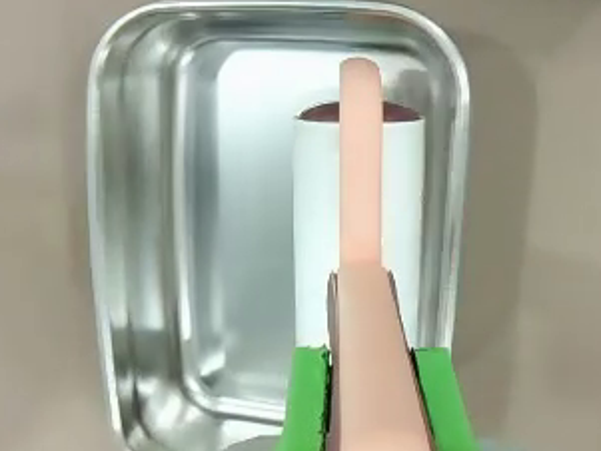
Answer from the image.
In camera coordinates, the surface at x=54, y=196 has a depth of 32 centimetres.
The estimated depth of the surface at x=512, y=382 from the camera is 29 centimetres.
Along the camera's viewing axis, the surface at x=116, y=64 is 24 centimetres out.
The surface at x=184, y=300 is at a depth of 31 centimetres.
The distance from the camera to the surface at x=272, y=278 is 30 centimetres.
